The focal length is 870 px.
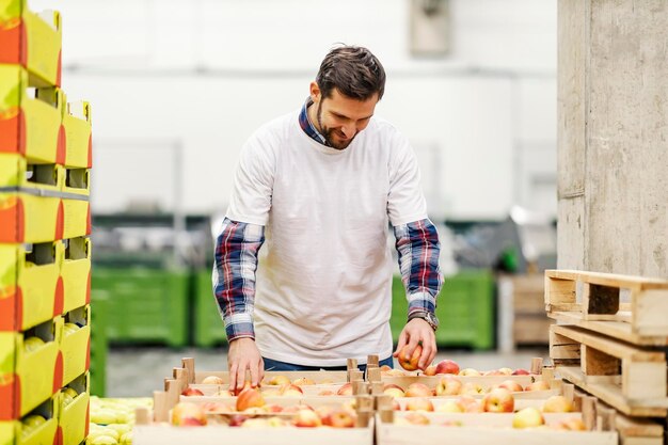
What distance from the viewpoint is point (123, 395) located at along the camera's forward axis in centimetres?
699

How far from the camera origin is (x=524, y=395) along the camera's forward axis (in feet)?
7.70

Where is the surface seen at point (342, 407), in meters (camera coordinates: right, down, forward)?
(0.02, 0.45, 2.12)

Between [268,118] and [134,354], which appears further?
[268,118]

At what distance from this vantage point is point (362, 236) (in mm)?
2926

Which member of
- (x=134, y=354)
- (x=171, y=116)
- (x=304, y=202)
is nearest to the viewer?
(x=304, y=202)

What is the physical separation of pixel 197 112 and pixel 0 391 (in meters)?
10.7

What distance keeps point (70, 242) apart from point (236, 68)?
33.0ft

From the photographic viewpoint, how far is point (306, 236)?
2895mm

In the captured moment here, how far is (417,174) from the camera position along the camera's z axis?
9.87ft

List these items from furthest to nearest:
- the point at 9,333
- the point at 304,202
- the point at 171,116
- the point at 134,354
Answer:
the point at 171,116 > the point at 134,354 > the point at 304,202 > the point at 9,333

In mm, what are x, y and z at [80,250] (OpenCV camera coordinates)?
(-732, 80, 2512)

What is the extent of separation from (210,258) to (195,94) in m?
3.05

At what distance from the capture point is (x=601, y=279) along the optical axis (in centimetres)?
206

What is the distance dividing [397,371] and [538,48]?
34.8 ft

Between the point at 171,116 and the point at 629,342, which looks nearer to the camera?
the point at 629,342

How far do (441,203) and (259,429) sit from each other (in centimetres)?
984

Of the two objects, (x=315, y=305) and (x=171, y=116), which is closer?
(x=315, y=305)

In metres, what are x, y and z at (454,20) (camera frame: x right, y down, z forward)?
(1.73, -2.90, 12.52)

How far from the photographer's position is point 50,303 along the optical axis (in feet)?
6.89

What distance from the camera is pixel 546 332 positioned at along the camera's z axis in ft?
31.3

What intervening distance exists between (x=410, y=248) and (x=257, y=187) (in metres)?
0.54

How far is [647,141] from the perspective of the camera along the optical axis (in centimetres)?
293
